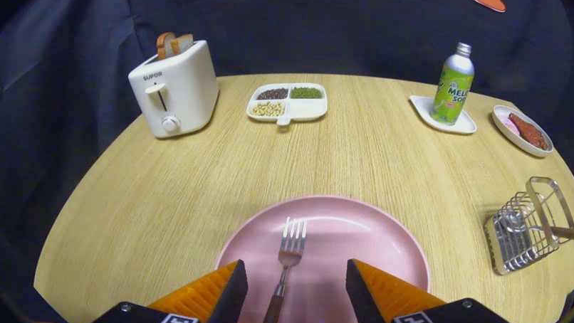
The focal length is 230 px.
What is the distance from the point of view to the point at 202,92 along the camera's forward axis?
410 mm

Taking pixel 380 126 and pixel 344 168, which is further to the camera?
pixel 380 126

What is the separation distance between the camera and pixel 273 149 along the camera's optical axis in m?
0.374

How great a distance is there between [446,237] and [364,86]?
47.3 cm

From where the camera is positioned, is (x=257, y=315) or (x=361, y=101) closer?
(x=257, y=315)

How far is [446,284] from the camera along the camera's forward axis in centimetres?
17.6

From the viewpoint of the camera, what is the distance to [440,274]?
0.187m

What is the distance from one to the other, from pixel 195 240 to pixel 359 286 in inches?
8.35

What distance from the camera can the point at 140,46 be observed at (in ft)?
2.111

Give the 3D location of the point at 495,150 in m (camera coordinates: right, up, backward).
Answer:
(0.419, 0.033, -0.330)

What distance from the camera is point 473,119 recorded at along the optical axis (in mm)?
419

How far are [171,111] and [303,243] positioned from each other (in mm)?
338

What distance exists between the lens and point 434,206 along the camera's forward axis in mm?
261

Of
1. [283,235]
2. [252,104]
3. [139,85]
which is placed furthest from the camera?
[252,104]

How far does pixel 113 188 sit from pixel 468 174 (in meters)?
0.605

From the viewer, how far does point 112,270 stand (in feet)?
0.703

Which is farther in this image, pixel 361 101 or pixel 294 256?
pixel 361 101

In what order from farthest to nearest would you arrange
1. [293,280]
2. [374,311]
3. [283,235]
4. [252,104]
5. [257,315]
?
1. [252,104]
2. [283,235]
3. [293,280]
4. [257,315]
5. [374,311]

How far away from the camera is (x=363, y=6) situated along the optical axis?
49.0 centimetres

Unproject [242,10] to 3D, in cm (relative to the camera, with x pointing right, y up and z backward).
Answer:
(-14.3, 54.1, -56.9)

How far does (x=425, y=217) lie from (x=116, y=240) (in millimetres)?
427

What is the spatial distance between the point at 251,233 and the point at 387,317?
0.594ft

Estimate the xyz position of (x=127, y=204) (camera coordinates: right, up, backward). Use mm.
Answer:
(-254, -74, -301)
